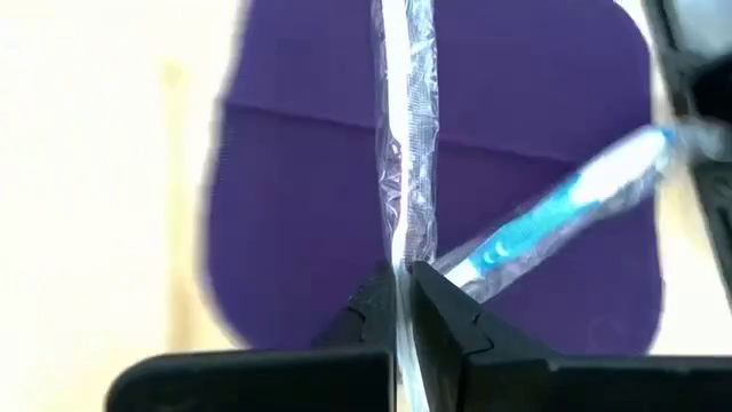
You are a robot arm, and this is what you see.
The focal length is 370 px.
- For the spot at x=539, y=62 and the wrapped blue toothbrush @ x=549, y=223, how much farther from the camera is the first? In inches, please. Answer in a sentence.
- The difference in camera distance, the spot at x=539, y=62 minus the wrapped blue toothbrush @ x=549, y=223, is 0.9in.
- Range to the spot at x=133, y=93? In inches, please. Answer in a sentence.
- Along the camera's viewing axis, the spot at x=133, y=93 is 5.6in out.
- Let me know whether the spot at x=515, y=174 is farther from the camera than 3.4in. Return a boolean.
- True
- Which one is less deep in the scene, the spot at x=45, y=394 or the spot at x=700, y=335? Answer in a sentence.
- Of the spot at x=45, y=394 and the spot at x=700, y=335, the shallower in depth is the spot at x=45, y=394.
- Does the spot at x=494, y=101 lie beyond 8in of the camera? Return a boolean.
- False
- So how far away from us is the spot at x=82, y=72 in this picture? In inches, please. Answer in a sentence.
- The camera sees the spot at x=82, y=72 at a depth of 5.5in.
